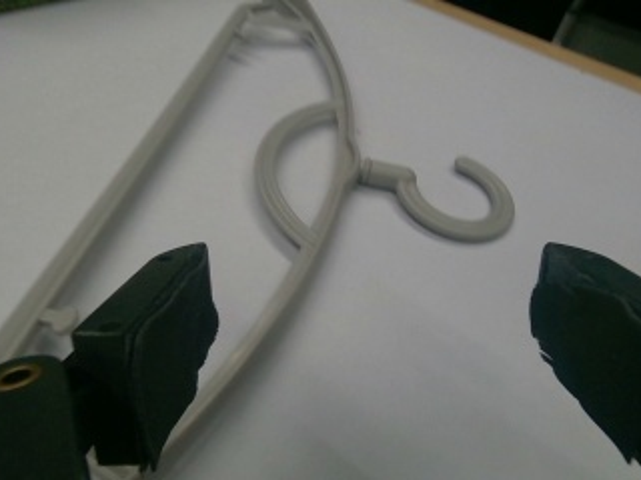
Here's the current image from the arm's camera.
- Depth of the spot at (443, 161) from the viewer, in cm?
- approx. 25.1 centimeters
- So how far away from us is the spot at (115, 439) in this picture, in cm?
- approx. 6.6 centimeters
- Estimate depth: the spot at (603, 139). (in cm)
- approx. 29.1 centimeters
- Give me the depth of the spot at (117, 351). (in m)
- approx. 0.062 meters
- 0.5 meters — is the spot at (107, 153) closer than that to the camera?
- yes
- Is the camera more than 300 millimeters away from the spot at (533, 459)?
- no
